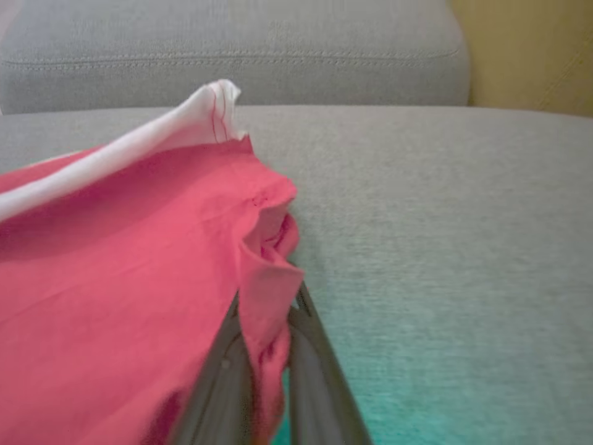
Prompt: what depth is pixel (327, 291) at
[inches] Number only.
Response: 4.6

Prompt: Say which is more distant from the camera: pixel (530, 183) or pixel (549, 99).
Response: pixel (549, 99)

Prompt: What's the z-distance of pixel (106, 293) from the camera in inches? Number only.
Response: 4.0

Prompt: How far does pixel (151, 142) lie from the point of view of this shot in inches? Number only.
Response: 5.2

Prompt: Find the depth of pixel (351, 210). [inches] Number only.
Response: 5.7

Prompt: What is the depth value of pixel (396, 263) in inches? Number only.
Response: 5.1

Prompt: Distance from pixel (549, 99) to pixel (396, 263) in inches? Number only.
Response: 12.7

